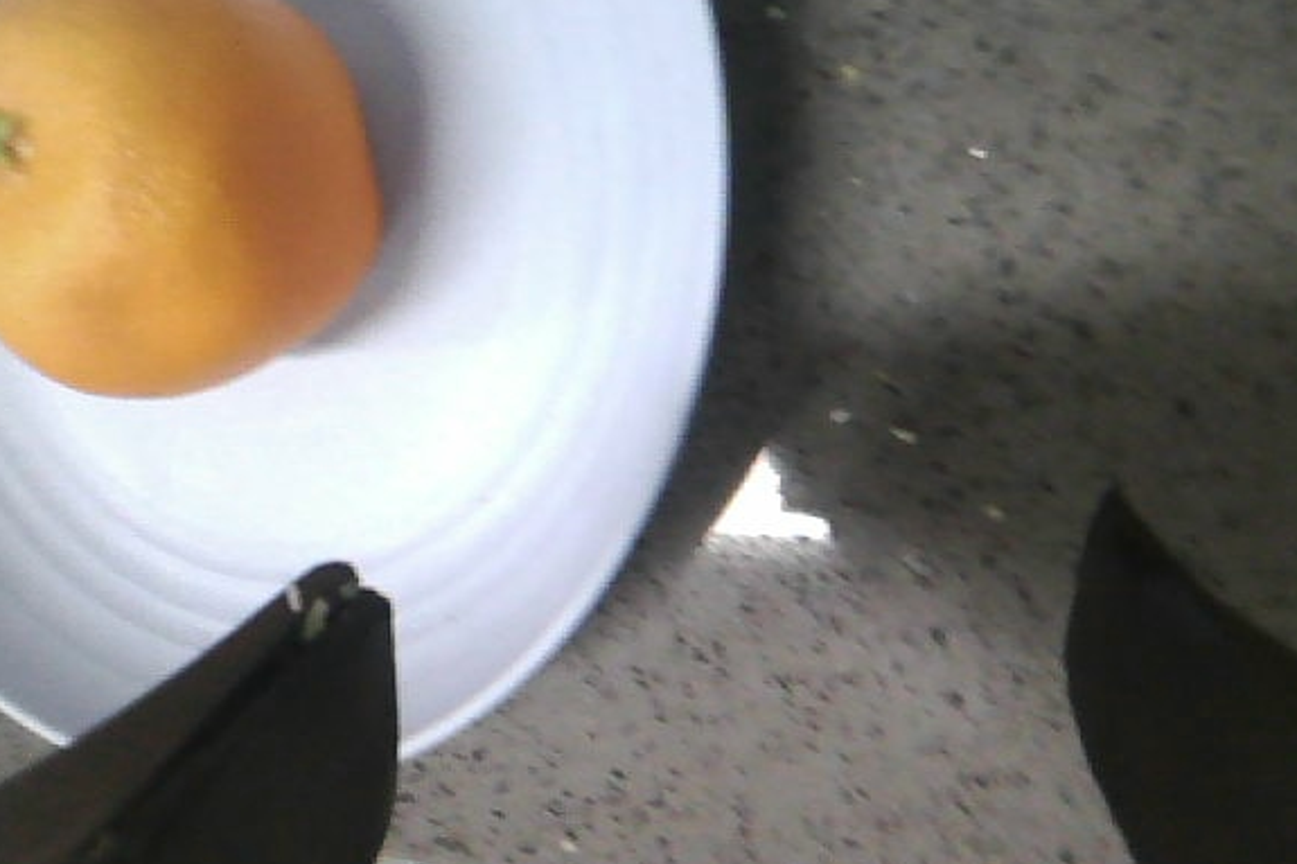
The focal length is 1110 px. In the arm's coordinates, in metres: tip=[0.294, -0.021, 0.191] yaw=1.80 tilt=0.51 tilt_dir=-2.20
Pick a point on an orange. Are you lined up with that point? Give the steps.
Orange: at (183, 215)
Where the gripper would land: (888, 518)
Gap right in the image ≈ -0.102 m
Gap up in the image ≈ 0.053 m
Image right, in the arm's axes = (cos(yaw), sin(yaw)) = (cos(1.80), sin(1.80)) = (-0.227, 0.974)
Image up, in the arm's axes = (-sin(yaw), cos(yaw)) = (-0.974, -0.227)
Move = gap right × image right + gap up × image up = -0.102 × (-0.227, 0.974) + 0.053 × (-0.974, -0.227) = (-0.028, -0.111) m
Target = tip + move = (0.294, -0.021) + (-0.028, -0.111) = (0.266, -0.132) m
Distance to move = √((-0.028)² + (-0.111)²) = 0.114 m
Lined up (within 0.02 m)? 0.114 ≥ 0.02, so no
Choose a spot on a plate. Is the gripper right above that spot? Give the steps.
Plate: at (470, 441)
Where the gripper would land: (888, 518)
Gap right in the image ≈ -0.082 m
Gap up in the image ≈ 0.013 m
Image right, in the arm's axes = (cos(yaw), sin(yaw)) = (cos(1.80), sin(1.80)) = (-0.227, 0.974)
Image up, in the arm's axes = (-sin(yaw), cos(yaw)) = (-0.974, -0.227)
Move = gap right × image right + gap up × image up = -0.082 × (-0.227, 0.974) + 0.013 × (-0.974, -0.227) = (0.006, -0.083) m
Target = tip + move = (0.294, -0.021) + (0.006, -0.083) = (0.300, -0.104) m
Distance to move = √(0.006² + (-0.083)²) = 0.083 m
Lined up (within 0.02 m)? 0.083 ≥ 0.02, so no
